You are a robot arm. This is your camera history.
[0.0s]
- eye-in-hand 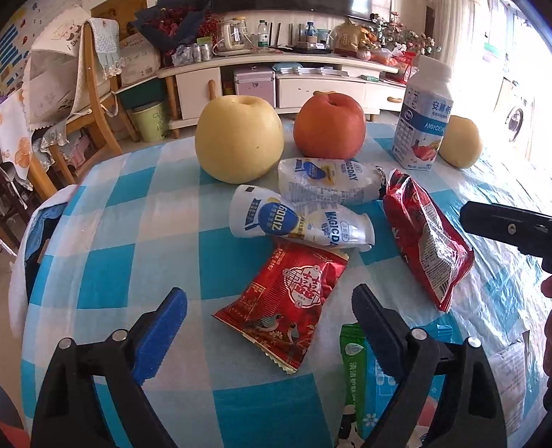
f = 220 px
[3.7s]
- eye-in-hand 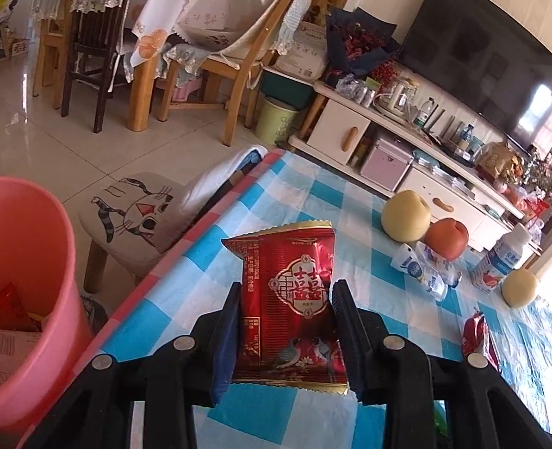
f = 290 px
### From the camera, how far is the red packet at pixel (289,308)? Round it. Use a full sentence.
The depth of the red packet at pixel (289,308) is 10 centimetres.

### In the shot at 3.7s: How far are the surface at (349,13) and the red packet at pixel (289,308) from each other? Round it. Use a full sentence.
The actual distance between the surface at (349,13) and the red packet at pixel (289,308) is close to 170 centimetres.

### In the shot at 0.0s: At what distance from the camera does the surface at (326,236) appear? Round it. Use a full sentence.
Measured from the camera, the surface at (326,236) is 12 centimetres away.

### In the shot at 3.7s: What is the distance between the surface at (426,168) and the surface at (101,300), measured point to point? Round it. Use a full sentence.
The actual distance between the surface at (426,168) and the surface at (101,300) is close to 154 centimetres.

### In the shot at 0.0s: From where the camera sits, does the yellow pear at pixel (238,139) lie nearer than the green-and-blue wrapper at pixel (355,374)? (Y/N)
N

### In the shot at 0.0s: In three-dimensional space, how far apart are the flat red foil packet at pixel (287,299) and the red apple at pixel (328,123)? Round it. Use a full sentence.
Between the flat red foil packet at pixel (287,299) and the red apple at pixel (328,123), the distance is 15 centimetres.

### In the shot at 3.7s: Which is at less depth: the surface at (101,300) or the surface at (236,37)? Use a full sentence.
Looking at the surface at (101,300) and the surface at (236,37), what sits nearer the lens is the surface at (101,300).

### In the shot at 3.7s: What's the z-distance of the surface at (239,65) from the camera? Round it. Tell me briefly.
The surface at (239,65) sits 119 centimetres from the camera.

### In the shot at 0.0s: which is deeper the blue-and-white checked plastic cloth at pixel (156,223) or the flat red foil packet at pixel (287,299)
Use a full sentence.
Between the flat red foil packet at pixel (287,299) and the blue-and-white checked plastic cloth at pixel (156,223), the one that lies farther from the camera is the blue-and-white checked plastic cloth.

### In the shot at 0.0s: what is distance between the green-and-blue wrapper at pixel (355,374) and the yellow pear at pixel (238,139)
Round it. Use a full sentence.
distance from the green-and-blue wrapper at pixel (355,374) to the yellow pear at pixel (238,139) is roughly 17 centimetres

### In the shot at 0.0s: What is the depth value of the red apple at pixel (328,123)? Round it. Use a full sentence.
In camera coordinates, the red apple at pixel (328,123) has a depth of 18 centimetres.

